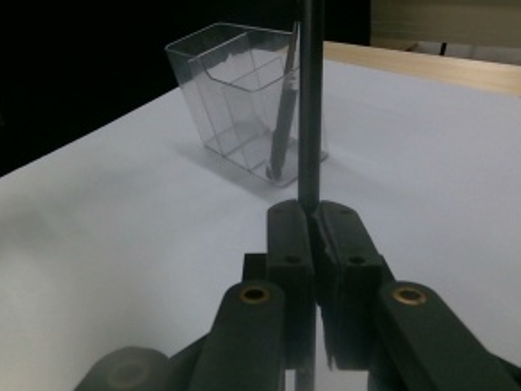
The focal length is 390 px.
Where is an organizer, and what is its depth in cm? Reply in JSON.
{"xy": [248, 104], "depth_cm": 26.6}
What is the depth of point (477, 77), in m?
0.414
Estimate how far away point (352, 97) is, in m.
0.396
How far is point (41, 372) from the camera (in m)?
0.231
